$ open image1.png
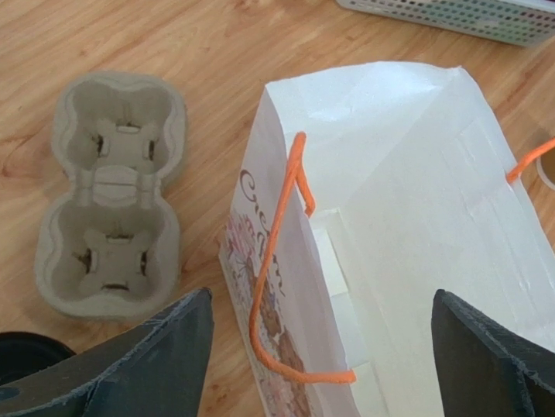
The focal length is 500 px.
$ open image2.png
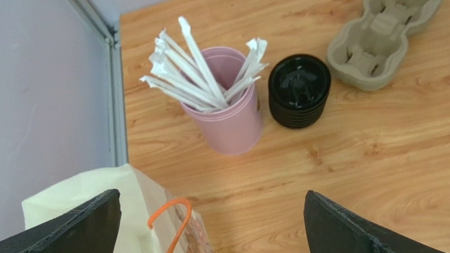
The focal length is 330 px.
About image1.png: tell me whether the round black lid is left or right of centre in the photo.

left

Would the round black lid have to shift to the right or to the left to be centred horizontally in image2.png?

left

